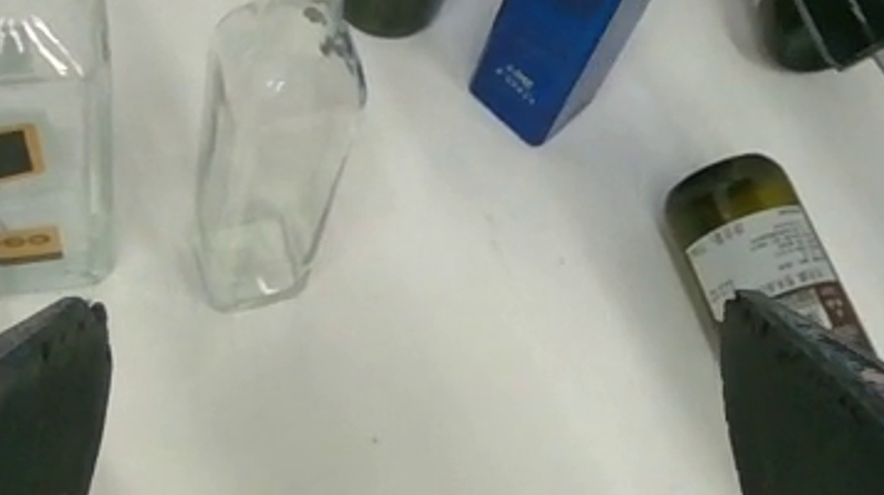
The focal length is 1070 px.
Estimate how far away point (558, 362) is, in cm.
58.3
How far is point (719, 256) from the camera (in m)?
0.575
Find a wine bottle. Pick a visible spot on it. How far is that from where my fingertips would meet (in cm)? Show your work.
Where the fingertips would meet: pixel (411, 320), depth ≈ 14.9 cm
Wine bottle: pixel (739, 226), depth ≈ 57.4 cm
Ahead = object depth − fingertip depth = 57.4 − 14.9 = 42.5 cm
Right of the fingertips ≈ 17.0 cm
Down from the fingertips ≈ 0.3 cm
Total distance = √(ahead² + right² + down²) = √(42.5² + 17.0² + 0.3²) = 45.8 cm
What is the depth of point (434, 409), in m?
0.554
